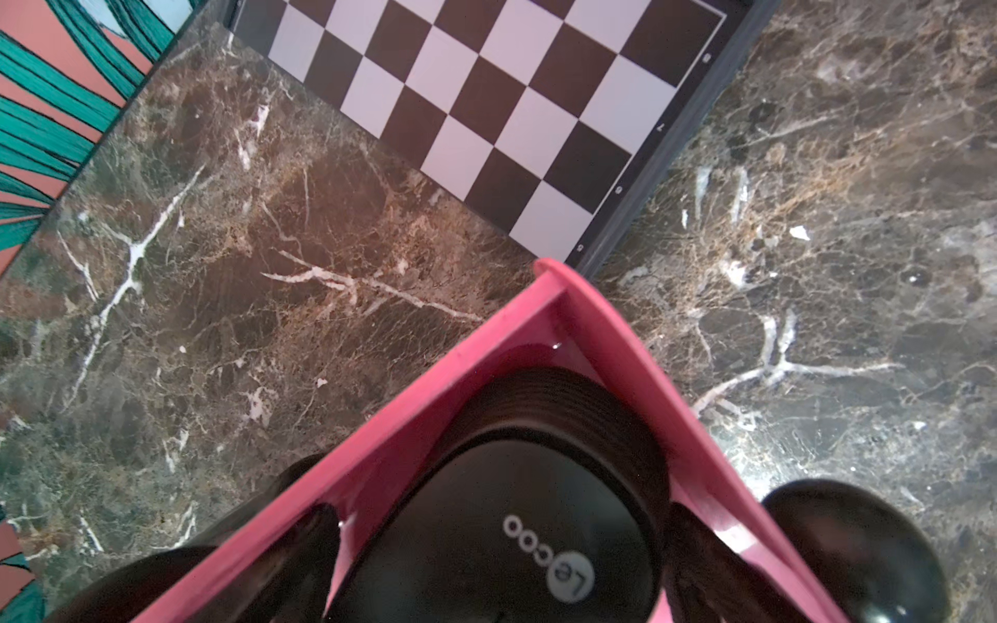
Please estimate how far the chessboard near <527, 98> lies ahead of the gripper tips along its pointing axis. Roughly 4.7 inches.
What's the sideways correction so the jaws line up with the chessboard near <527, 98>? 0.5 inches right.
Should the gripper go up or down in the onboard camera view so it's aimed squarely at the chessboard near <527, 98>? Up.
